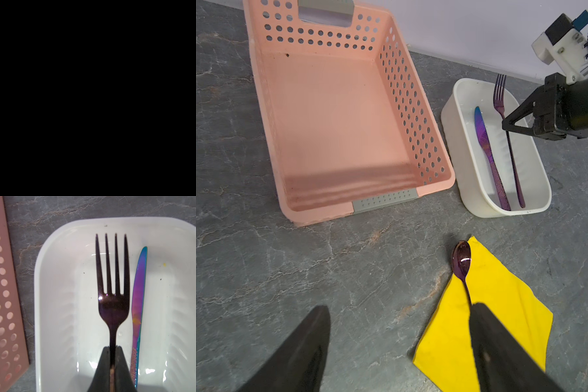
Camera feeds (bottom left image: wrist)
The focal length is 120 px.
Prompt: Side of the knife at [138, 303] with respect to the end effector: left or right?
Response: Right!

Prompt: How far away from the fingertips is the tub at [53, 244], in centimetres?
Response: Approximately 10.3 centimetres.

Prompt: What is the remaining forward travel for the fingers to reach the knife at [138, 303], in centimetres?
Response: Roughly 6.7 centimetres.

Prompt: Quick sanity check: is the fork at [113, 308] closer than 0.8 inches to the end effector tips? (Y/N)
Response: N

